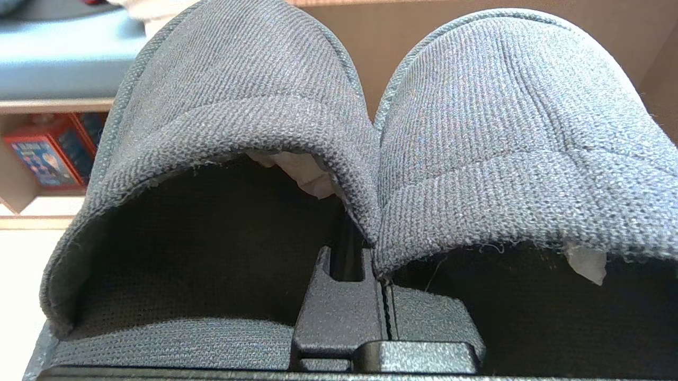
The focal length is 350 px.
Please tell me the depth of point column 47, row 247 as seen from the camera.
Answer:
0.988 metres
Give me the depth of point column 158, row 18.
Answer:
0.708 metres
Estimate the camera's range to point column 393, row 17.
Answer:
0.624 metres
